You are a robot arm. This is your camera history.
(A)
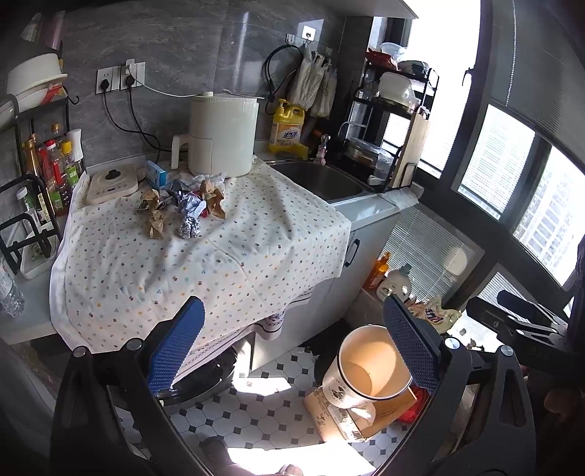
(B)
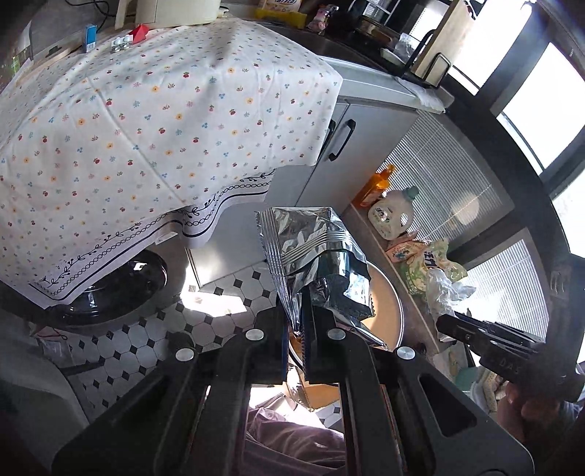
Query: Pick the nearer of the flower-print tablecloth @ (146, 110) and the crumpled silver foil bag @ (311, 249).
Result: The crumpled silver foil bag.
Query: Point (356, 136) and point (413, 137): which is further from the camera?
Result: Point (413, 137).
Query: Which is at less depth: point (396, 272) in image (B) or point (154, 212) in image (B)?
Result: Point (154, 212) in image (B).
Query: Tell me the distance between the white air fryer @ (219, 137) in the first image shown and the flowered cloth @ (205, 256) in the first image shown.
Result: Approx. 363 millimetres.
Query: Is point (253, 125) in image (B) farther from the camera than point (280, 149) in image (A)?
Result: Nope.
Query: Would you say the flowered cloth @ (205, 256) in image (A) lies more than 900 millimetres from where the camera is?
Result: Nope.
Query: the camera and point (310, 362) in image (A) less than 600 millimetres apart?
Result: Nope.
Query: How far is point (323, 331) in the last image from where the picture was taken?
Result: Approx. 83 millimetres.
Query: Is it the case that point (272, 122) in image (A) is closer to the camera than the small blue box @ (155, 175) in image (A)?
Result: Nope.
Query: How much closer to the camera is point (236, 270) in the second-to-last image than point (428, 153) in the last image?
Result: 276 millimetres.
